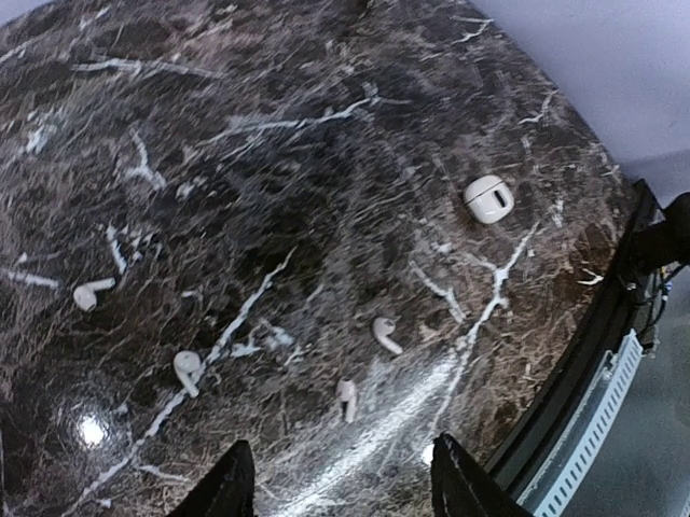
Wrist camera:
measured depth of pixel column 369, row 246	0.301 m
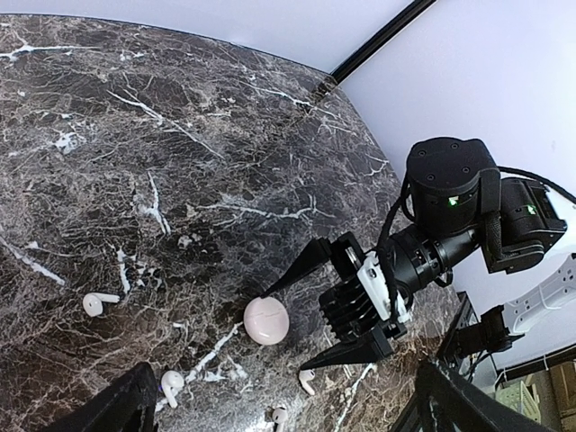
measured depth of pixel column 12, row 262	0.176 m
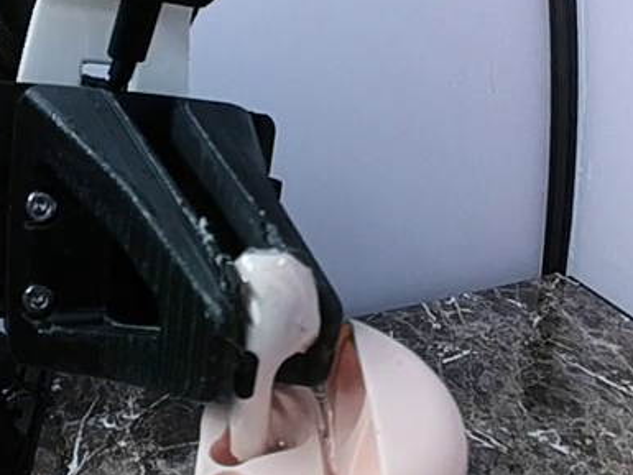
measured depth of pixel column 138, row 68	0.141 m
